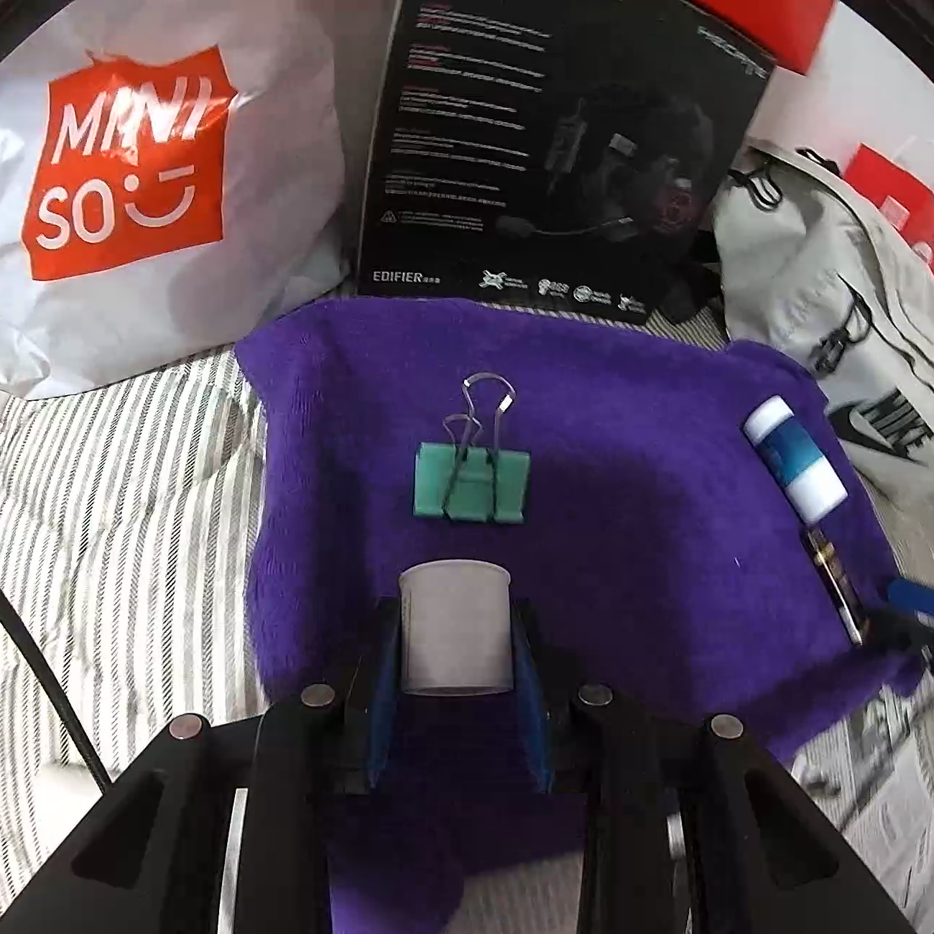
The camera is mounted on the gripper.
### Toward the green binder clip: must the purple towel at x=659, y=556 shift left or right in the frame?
left

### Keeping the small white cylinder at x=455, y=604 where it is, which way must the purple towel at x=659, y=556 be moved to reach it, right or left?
left

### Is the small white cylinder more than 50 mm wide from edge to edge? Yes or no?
no

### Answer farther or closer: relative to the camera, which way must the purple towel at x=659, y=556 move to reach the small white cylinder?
closer

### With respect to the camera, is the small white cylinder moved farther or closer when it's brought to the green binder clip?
farther

